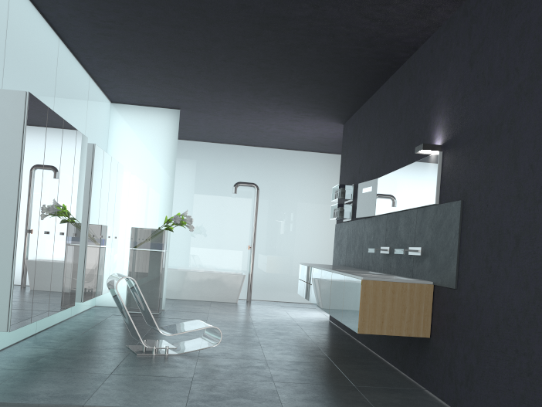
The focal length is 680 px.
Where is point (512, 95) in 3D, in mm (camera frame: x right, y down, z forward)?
(1854, -831, 5208)

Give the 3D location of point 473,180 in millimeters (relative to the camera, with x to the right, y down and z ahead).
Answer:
(1762, -203, 5875)

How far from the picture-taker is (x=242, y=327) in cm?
1101

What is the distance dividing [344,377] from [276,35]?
400cm

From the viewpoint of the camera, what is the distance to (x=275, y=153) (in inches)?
671

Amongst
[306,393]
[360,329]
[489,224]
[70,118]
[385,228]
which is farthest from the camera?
[70,118]

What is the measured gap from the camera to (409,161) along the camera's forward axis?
26.5ft

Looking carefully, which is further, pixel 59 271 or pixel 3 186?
pixel 59 271

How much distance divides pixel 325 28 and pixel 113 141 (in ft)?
20.9

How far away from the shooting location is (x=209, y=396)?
5.80m

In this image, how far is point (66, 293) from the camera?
28.0 feet

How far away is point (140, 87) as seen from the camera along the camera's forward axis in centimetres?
1158

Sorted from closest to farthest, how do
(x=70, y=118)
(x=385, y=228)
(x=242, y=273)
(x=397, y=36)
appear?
(x=397, y=36) < (x=385, y=228) < (x=70, y=118) < (x=242, y=273)

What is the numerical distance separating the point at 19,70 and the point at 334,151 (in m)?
10.3

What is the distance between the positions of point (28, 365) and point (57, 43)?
4.27 metres

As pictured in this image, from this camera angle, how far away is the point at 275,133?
15003 millimetres

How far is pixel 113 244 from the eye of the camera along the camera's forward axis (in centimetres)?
1185

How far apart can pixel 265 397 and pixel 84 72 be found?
21.6ft

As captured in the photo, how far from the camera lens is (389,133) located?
928 centimetres

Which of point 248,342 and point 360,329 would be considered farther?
point 248,342

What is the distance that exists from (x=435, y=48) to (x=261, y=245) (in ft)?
33.0

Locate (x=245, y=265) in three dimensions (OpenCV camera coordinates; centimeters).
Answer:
(-61, 152, 1683)

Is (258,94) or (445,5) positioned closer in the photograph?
(445,5)
